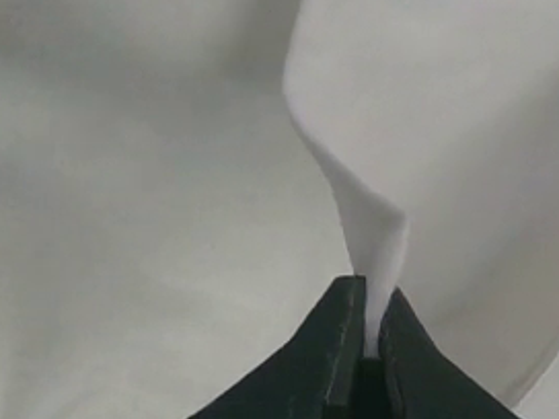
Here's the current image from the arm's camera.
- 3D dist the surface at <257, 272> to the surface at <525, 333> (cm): 10.2
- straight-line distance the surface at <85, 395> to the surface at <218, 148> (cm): 7.8
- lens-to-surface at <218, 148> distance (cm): 19.7
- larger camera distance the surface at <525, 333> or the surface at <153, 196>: surface at <525, 333>
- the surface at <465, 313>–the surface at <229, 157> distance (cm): 10.3
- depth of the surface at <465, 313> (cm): 25.6
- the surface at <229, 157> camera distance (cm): 20.0
